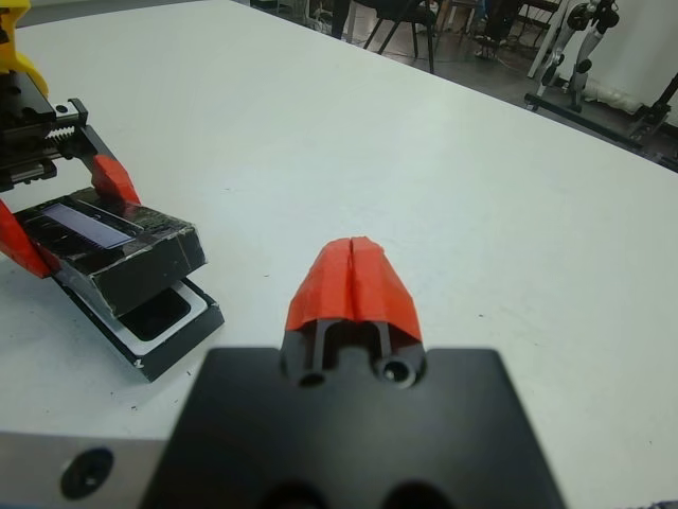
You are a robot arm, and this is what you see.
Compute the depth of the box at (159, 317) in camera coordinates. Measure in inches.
About 6.6 in

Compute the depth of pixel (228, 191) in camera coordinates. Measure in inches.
About 10.7 in

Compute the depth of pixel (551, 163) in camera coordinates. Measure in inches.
About 14.5 in

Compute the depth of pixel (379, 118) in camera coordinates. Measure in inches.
About 15.6 in

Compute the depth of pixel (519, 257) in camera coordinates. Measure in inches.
About 10.1 in

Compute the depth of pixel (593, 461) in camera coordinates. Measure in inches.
About 6.3 in

